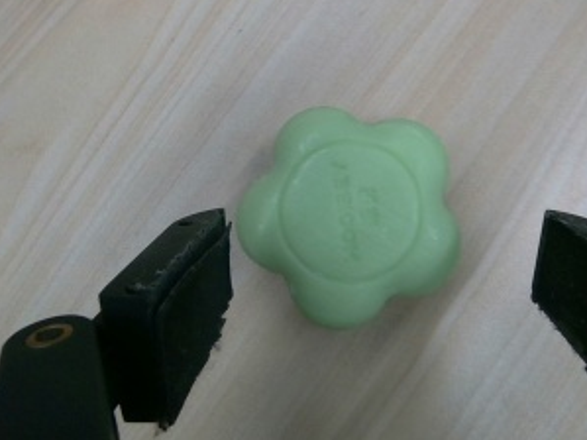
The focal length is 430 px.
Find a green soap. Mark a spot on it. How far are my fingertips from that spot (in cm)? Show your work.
Where the fingertips would meet: at (382, 236), depth ≈ 11.4 cm
Green soap: at (346, 224), depth ≈ 11.5 cm
Ahead = object depth - fingertip depth = 11.5 - 11.4 = 0.1 cm
Right of the fingertips ≈ -0.9 cm
Down from the fingertips ≈ -0.3 cm
Total distance = √(ahead² + right² + down²) = √(0.1² + (-0.9)² + (-0.3)²) = 1.0 cm
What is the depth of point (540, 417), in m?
0.14
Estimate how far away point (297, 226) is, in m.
0.12
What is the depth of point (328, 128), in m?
0.12
